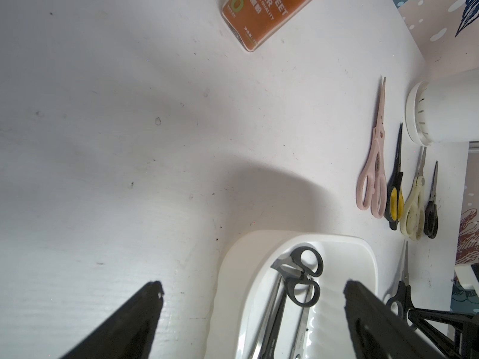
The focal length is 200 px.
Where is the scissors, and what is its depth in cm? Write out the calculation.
Location: (432, 223)
Endpoints: (430, 237), (434, 169)
Span in pixels = √((434 - 430)² + (237 - 169)²) = 68 px
Physical span ≈ 15.1 cm
Distance = focal length · physical span / span in pixels = 200 · 15.1 / 68 = 44.4 cm
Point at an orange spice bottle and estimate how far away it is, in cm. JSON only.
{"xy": [254, 18], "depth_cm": 16.0}
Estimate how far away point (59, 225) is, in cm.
12.4
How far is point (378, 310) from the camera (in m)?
0.073
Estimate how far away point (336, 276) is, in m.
0.237
